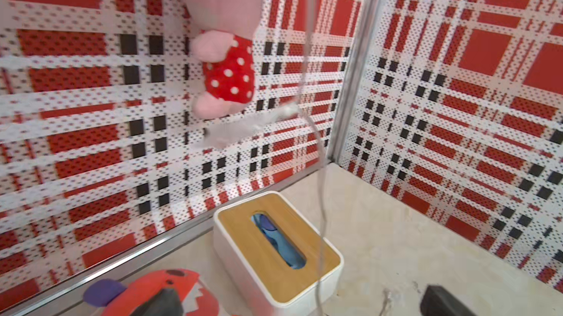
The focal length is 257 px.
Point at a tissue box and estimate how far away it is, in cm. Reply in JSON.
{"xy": [247, 230], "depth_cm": 37.8}
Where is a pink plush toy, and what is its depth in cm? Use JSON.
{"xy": [222, 9], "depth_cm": 25.2}
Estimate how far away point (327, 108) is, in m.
0.684
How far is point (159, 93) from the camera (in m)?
0.349
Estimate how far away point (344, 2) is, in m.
0.553
